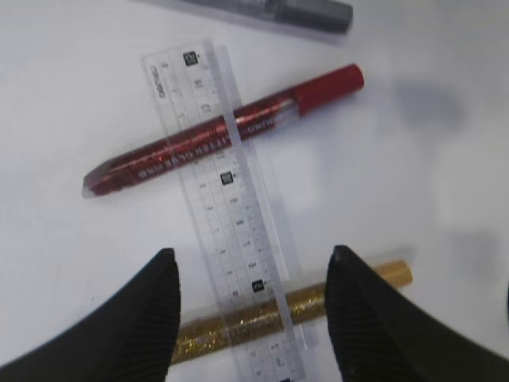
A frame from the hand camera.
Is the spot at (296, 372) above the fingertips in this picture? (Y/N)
N
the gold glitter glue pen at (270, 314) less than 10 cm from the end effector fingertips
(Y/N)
Y
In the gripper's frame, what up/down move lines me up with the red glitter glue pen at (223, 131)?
up by 2.1 cm
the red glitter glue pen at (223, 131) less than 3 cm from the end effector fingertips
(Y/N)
N
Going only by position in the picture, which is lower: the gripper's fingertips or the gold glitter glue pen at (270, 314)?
the gold glitter glue pen at (270, 314)
